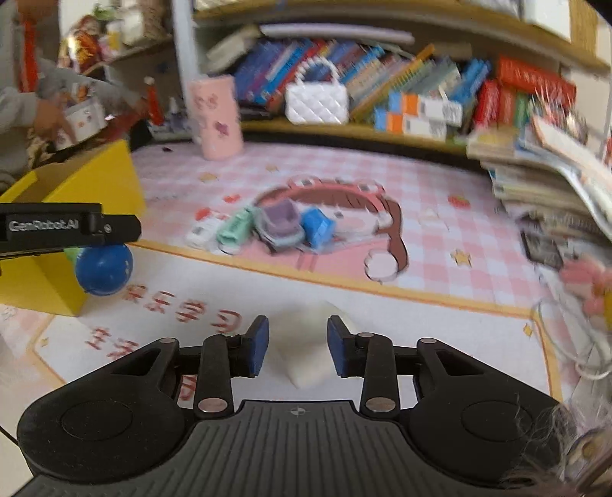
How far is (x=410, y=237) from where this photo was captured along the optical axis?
12.37 inches

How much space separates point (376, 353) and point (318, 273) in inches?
7.72

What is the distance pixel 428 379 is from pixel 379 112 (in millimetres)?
552

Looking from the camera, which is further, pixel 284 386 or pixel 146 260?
pixel 146 260

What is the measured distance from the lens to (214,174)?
1.573ft

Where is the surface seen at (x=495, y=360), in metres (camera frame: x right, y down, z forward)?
(0.167, 0.088, 0.183)

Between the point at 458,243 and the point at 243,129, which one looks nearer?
the point at 458,243

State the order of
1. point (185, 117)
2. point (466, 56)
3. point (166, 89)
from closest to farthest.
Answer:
1. point (466, 56)
2. point (185, 117)
3. point (166, 89)

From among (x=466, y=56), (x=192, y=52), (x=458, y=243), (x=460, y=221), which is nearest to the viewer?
(x=458, y=243)

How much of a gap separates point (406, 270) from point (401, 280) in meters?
0.02

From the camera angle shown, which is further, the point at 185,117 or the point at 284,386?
the point at 185,117

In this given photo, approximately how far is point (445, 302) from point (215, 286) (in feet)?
0.72

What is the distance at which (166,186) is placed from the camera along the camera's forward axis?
18.13 inches

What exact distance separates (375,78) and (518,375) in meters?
0.57

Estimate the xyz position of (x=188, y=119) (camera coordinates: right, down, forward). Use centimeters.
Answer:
(-32.7, -41.3, 75.9)

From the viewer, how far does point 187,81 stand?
1.804 ft

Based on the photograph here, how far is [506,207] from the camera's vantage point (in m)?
0.34

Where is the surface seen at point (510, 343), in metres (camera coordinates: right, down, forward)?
(0.192, 0.079, 0.193)

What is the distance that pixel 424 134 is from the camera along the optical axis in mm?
490

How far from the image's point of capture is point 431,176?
0.44 meters

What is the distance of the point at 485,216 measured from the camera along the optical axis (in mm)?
346

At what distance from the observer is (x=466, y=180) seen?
0.43 meters

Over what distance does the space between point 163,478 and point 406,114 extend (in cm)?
59.3
